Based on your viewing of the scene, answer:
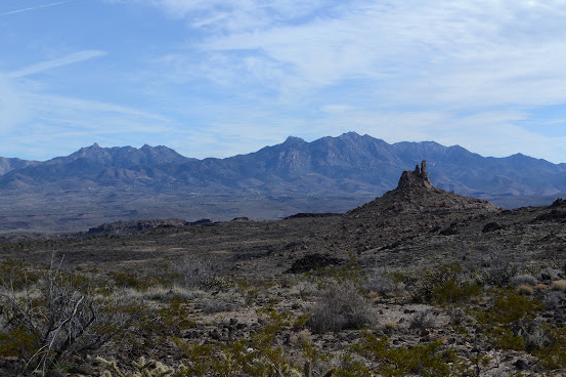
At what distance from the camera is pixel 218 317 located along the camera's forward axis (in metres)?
11.7

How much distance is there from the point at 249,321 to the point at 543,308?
677 centimetres

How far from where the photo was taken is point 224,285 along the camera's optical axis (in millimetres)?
18135

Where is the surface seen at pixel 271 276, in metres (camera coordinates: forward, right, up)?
(23.91, -0.57, -4.42)

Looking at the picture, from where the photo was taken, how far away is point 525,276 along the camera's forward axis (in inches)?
563

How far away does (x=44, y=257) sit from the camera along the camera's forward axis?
1388 inches

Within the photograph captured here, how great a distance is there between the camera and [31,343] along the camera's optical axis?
7130 mm

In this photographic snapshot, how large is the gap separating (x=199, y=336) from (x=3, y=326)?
11.6 feet

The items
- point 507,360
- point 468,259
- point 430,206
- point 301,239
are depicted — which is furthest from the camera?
point 430,206

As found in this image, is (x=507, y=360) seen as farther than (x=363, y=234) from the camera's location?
No

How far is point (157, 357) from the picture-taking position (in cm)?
811

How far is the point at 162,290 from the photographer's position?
1587cm

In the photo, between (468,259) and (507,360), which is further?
(468,259)

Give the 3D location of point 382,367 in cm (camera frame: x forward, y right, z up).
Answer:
(527, 110, -199)

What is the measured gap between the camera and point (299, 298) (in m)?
14.8

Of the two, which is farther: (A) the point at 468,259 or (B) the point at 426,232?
(B) the point at 426,232

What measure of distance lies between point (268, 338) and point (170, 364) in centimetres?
235

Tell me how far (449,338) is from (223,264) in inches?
945

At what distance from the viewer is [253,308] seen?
12.9 m

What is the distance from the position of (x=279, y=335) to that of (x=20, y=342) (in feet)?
15.2

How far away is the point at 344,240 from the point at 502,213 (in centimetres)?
1269

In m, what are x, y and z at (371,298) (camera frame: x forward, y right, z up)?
(13.99, 2.59, -3.25)

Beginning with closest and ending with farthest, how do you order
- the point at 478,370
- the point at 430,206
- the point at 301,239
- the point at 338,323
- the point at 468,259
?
the point at 478,370 < the point at 338,323 < the point at 468,259 < the point at 301,239 < the point at 430,206
